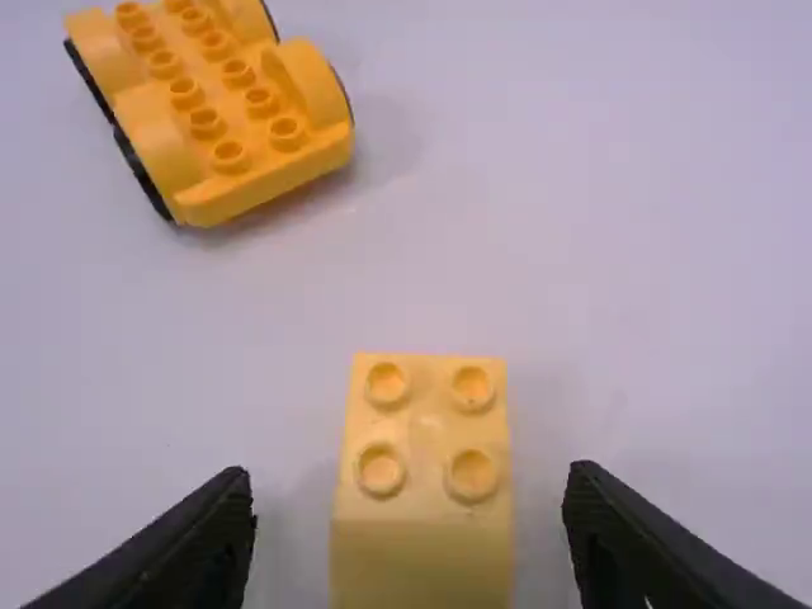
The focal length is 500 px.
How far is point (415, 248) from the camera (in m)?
0.145
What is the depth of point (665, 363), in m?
0.126
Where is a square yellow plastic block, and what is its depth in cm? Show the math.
Position in the image: (421, 536)
Opposite edges: (338, 481), (510, 481)
Span in pixels = 510 − 338 = 172 px
Physical span ≈ 3.0 cm
Distance from the camera = focal length × physical span ÷ span in pixels = 500 × 3.0 ÷ 172 = 8.7 cm
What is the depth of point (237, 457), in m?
0.114
